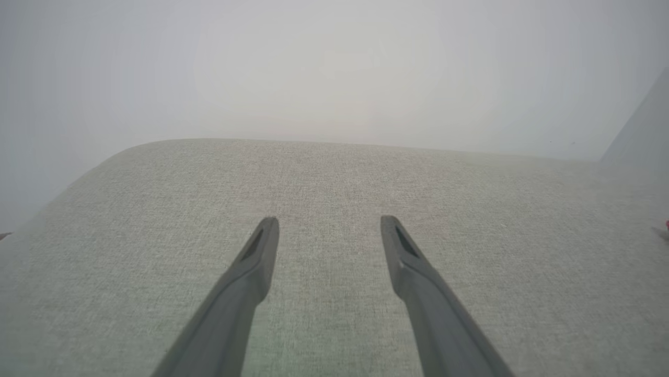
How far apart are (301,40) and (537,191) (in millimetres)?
423

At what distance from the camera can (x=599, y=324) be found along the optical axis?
0.508 feet

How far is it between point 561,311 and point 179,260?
265 millimetres

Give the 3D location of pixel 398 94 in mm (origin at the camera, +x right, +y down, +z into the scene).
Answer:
(128, -172, 512)

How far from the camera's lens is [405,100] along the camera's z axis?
52.0cm

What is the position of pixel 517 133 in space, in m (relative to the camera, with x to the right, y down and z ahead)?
(0.411, -0.107, 0.566)

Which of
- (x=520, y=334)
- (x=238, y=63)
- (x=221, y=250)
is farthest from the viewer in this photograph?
(x=238, y=63)

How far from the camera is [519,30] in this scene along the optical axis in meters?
0.45

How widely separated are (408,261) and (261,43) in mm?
488

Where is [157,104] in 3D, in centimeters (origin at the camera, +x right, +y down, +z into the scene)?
(-35.6, -15.5, 51.1)

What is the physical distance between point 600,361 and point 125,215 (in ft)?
1.19

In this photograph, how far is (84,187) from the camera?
10.87 inches

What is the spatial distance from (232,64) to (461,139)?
0.50 m

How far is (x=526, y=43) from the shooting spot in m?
0.46

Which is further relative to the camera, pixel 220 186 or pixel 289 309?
pixel 220 186

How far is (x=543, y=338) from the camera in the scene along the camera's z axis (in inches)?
5.83

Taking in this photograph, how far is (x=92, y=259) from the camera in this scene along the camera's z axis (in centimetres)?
18.7

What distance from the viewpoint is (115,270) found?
0.18 metres

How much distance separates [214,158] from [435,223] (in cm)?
26.3

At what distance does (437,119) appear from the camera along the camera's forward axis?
54.4 cm

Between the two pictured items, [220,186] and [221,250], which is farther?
[220,186]

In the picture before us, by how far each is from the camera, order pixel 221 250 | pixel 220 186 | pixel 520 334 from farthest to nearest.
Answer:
pixel 220 186 → pixel 221 250 → pixel 520 334

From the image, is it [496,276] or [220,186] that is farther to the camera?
[220,186]
